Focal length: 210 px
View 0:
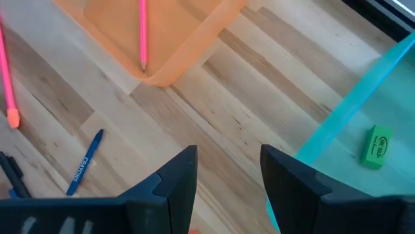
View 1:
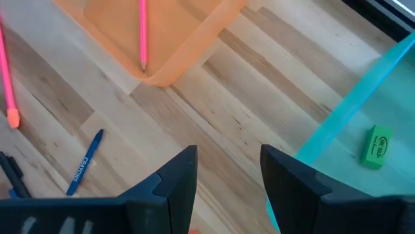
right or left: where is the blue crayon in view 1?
left

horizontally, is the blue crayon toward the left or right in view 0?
left

